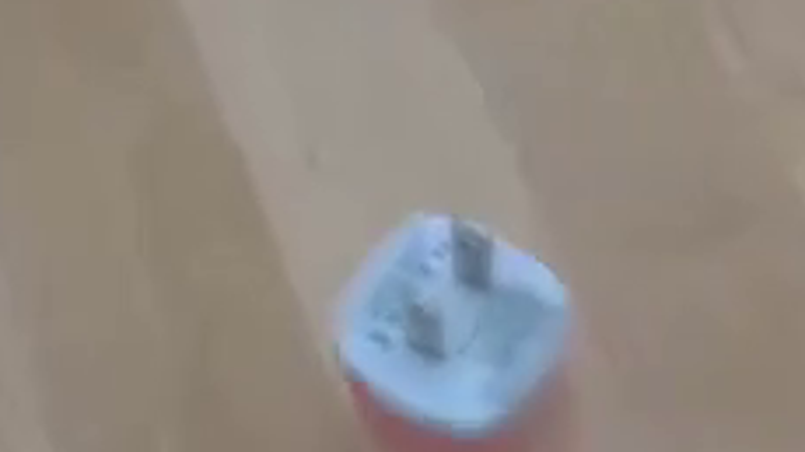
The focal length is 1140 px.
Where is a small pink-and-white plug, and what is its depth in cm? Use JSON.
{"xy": [453, 327], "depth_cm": 16.3}
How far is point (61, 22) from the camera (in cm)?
22.2
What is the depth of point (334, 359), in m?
0.198
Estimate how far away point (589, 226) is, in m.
0.207
